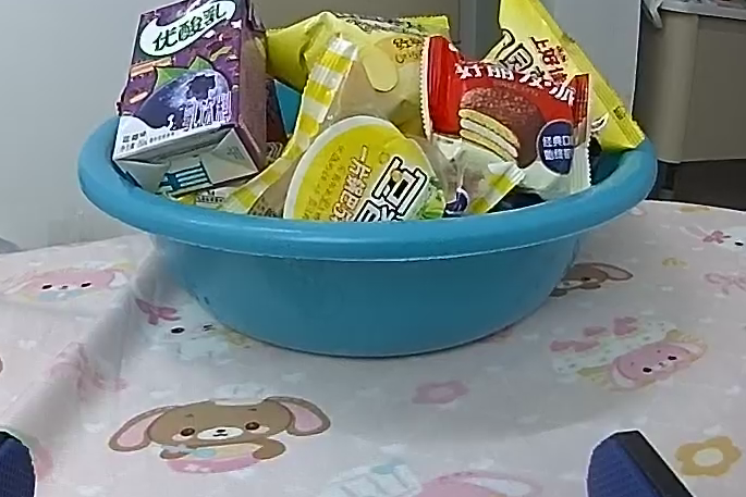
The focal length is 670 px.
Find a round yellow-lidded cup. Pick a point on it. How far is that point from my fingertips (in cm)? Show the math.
Where the fingertips would meet: pixel (312, 415), depth ≈ 13.1 cm
Round yellow-lidded cup: pixel (364, 184), depth ≈ 27.8 cm
Ahead = object depth − fingertip depth = 27.8 − 13.1 = 14.7 cm
Right of the fingertips ≈ 2.1 cm
Down from the fingertips ≈ -5.8 cm
Straight-line distance = √(ahead² + right² + down²) = √(14.7² + 2.1² + (-5.8)²) = 15.9 cm
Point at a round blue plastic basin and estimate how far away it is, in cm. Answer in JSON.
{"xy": [369, 281], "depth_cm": 29.0}
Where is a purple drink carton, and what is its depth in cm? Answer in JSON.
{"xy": [195, 84], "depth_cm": 31.2}
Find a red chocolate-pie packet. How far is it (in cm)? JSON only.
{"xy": [504, 122], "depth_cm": 31.8}
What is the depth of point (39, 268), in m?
0.459
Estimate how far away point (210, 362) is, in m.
0.350
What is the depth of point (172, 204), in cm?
28.8
